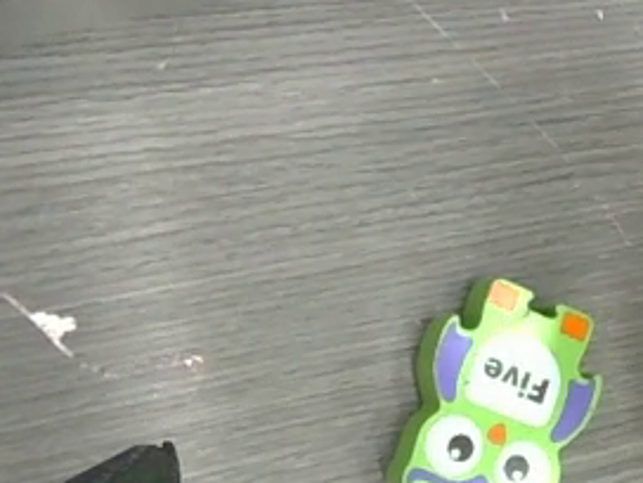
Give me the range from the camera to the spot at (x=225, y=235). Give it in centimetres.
30.5 centimetres
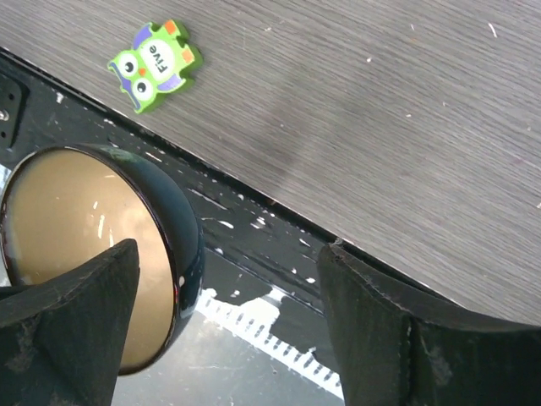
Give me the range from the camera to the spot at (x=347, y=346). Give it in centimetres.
11.4 centimetres
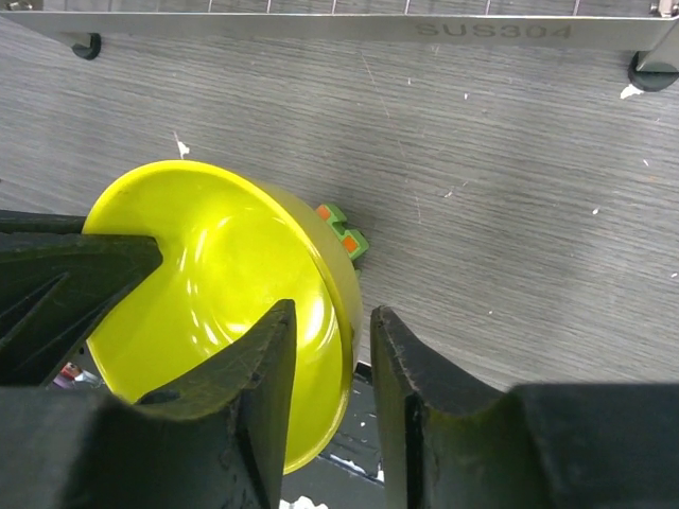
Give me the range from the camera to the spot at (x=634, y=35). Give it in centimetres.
19.3 centimetres
